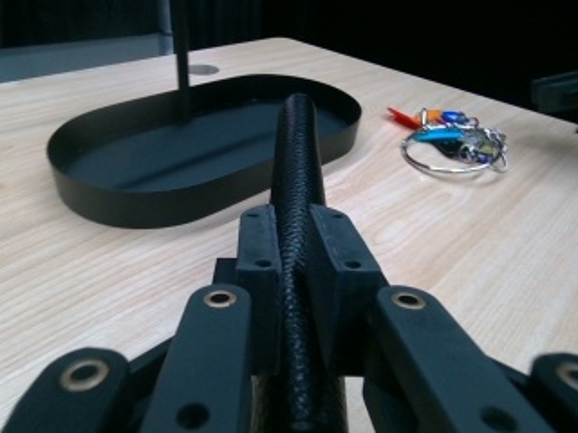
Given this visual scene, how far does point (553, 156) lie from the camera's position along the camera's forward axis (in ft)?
1.378

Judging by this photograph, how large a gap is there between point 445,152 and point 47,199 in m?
0.353

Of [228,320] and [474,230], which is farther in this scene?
[474,230]

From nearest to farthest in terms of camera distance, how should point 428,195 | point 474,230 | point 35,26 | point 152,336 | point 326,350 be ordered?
1. point 326,350
2. point 152,336
3. point 474,230
4. point 428,195
5. point 35,26

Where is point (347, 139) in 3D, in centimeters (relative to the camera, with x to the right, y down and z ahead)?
(5.2, -7.0, 36.3)

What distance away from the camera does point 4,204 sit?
0.852 ft

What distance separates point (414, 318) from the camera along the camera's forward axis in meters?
0.069

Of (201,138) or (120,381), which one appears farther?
(201,138)

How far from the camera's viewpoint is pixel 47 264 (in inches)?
8.76

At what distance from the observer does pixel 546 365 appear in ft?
0.199

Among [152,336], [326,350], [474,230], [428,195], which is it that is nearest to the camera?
[326,350]

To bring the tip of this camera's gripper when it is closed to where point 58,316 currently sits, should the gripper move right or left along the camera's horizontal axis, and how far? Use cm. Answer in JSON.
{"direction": "left", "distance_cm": 12.0}

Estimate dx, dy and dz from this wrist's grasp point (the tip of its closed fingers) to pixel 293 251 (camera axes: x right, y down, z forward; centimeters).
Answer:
(0.2, 0.3, 0.6)

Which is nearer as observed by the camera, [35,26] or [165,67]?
[165,67]

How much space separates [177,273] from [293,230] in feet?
0.402

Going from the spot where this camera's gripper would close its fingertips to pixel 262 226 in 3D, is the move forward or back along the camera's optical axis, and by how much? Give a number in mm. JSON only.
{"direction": "back", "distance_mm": 17}

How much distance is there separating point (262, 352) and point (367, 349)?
0.82 inches

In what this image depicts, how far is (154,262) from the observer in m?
0.235

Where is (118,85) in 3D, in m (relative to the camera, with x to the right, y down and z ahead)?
(-0.211, -0.162, 0.466)

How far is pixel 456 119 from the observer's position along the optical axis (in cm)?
43.8

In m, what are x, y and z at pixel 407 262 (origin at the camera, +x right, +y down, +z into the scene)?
(0.076, 0.030, 0.264)

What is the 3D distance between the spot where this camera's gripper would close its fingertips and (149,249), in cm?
15.8

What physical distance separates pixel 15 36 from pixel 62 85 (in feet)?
4.732

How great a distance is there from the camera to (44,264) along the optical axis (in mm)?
222

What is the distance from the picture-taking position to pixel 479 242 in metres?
0.290

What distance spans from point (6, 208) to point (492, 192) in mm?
382

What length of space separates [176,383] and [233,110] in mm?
407
